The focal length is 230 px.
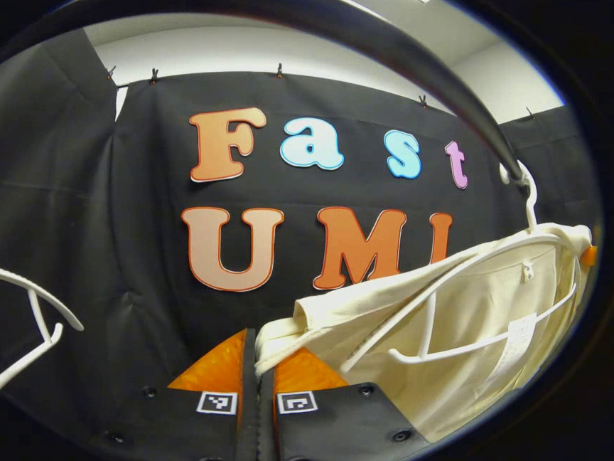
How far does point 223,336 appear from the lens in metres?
0.71

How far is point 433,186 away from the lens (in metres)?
0.83

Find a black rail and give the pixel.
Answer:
[371, 38]

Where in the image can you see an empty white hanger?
(17, 301)

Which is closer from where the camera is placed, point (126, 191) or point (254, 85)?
point (126, 191)

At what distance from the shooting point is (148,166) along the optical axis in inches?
25.04

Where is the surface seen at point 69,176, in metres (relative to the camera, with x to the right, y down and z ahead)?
(-0.646, -0.176, 0.352)

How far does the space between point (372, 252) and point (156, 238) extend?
764mm

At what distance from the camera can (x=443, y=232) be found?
0.83 metres

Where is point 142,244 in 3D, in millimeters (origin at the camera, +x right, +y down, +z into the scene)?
(-560, 59, 632)

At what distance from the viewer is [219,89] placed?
69.1 cm

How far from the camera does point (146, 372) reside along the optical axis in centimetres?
54.3

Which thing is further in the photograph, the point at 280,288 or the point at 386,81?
the point at 386,81

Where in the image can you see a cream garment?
(485, 301)

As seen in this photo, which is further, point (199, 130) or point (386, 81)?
point (386, 81)

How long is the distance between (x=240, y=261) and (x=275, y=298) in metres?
0.18

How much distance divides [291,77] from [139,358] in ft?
4.63

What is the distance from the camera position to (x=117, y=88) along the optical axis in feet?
1.82

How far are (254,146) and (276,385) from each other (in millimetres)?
769

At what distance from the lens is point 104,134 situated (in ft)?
1.61
